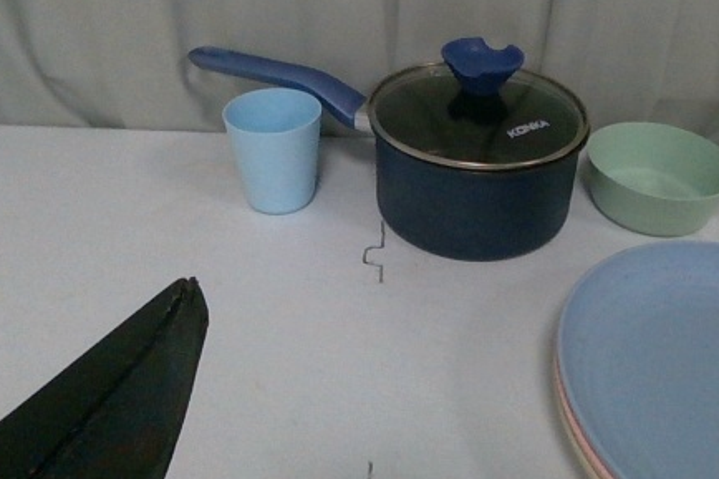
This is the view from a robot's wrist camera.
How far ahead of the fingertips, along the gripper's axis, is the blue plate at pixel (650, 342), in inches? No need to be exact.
Roughly 9 in ahead of the tips.

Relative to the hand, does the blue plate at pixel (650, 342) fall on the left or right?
Right, no doubt.

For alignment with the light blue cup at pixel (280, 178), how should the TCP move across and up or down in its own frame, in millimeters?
It's 102 mm left and 210 mm down in the gripper's frame.

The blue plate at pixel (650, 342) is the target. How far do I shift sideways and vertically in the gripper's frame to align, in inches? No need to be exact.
To center the blue plate at pixel (650, 342) on the tool axis, the gripper moves 6 in right and 10 in down.

